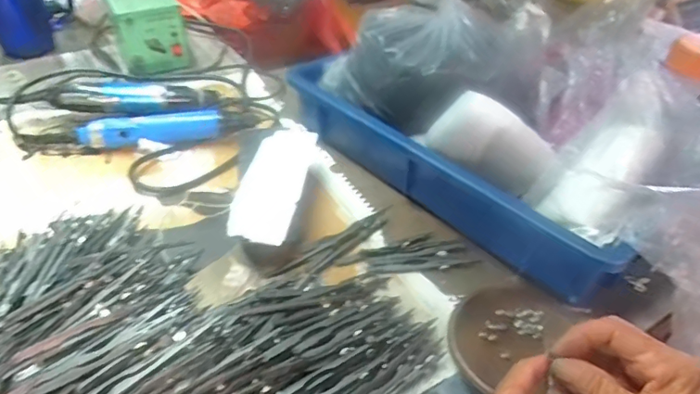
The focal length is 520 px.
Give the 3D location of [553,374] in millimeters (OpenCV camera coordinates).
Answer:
(126, 110, 330)

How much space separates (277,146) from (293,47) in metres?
0.522

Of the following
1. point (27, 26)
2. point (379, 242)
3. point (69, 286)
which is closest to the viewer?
point (69, 286)

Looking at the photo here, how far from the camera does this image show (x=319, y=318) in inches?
16.38

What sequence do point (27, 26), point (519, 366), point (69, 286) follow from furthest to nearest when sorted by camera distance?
point (27, 26), point (69, 286), point (519, 366)

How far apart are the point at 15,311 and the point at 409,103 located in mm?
399

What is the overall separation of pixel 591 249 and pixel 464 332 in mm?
117

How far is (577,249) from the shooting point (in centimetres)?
42.1

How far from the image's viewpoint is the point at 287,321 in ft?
1.332

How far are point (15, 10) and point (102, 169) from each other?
374mm

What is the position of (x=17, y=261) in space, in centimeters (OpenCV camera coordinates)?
(-30.1, 5.9, 46.2)

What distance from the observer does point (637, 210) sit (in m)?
0.425

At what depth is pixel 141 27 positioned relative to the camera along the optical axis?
28.70 inches

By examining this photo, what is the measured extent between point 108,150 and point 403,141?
0.363 m

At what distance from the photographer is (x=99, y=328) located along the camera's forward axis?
0.382m

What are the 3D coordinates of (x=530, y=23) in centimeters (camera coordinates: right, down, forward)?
(18.8, -18.1, 54.8)

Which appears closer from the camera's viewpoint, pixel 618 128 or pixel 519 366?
pixel 519 366

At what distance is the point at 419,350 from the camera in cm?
42.6

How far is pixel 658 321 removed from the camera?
472mm

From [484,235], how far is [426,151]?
9.9 centimetres

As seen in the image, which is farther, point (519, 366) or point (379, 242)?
point (379, 242)

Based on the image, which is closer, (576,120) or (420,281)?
(420,281)

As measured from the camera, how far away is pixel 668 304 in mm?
464
